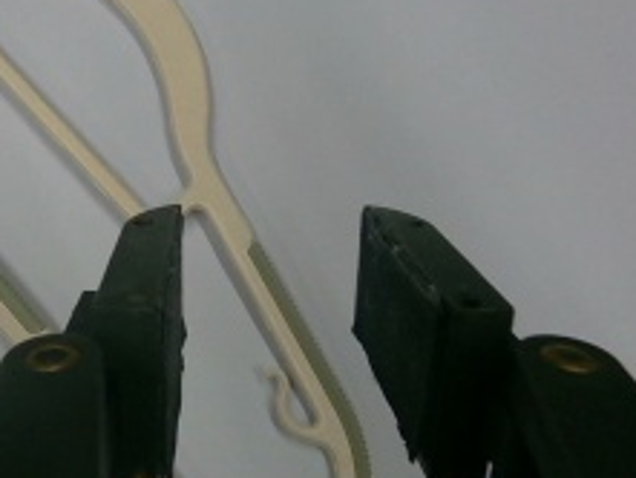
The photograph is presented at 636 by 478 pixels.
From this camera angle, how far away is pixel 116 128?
0.740 ft

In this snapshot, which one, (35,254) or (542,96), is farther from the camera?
(542,96)

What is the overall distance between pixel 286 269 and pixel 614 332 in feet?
0.41

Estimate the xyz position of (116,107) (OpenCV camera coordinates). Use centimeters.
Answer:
(-7.6, -5.0, 22.7)

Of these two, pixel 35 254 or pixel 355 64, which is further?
pixel 355 64

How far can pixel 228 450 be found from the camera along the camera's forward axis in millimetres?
214

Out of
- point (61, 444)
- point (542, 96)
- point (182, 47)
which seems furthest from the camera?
point (542, 96)

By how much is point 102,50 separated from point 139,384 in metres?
0.19

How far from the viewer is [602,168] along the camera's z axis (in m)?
0.27

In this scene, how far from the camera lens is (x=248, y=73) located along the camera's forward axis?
24.0cm

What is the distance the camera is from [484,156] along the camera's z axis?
0.836 ft

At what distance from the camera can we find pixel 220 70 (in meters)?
0.24

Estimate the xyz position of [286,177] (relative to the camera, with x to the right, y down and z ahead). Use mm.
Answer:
(-13, -23, 236)

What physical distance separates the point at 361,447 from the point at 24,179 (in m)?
0.15

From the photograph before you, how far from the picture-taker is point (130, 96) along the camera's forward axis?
22.9cm

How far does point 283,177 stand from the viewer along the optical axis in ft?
0.77

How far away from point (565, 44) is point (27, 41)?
8.52 inches

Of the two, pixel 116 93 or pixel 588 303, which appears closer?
pixel 116 93

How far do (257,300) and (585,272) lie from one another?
126 millimetres

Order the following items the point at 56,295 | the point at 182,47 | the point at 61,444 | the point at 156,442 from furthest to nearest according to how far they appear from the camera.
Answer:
the point at 182,47 > the point at 56,295 > the point at 156,442 > the point at 61,444

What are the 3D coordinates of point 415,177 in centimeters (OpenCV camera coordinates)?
(3.6, -2.4, 24.7)

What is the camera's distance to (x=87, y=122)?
8.80 inches

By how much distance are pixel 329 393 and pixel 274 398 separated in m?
0.02
